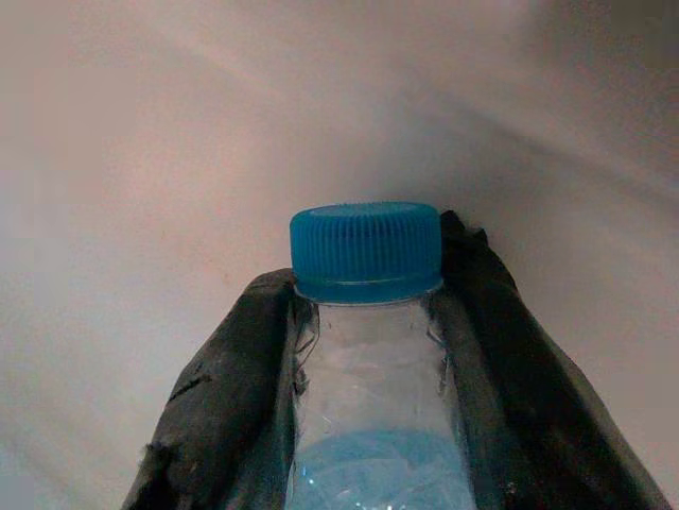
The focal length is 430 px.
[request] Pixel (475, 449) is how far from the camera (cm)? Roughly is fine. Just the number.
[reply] 6
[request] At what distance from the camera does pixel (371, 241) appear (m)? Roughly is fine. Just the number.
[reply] 0.08
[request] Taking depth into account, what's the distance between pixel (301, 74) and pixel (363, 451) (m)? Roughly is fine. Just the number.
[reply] 0.09
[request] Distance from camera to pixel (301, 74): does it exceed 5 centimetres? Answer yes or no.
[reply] Yes.
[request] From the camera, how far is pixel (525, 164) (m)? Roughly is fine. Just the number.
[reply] 0.10
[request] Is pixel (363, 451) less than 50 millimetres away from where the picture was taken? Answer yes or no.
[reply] No.
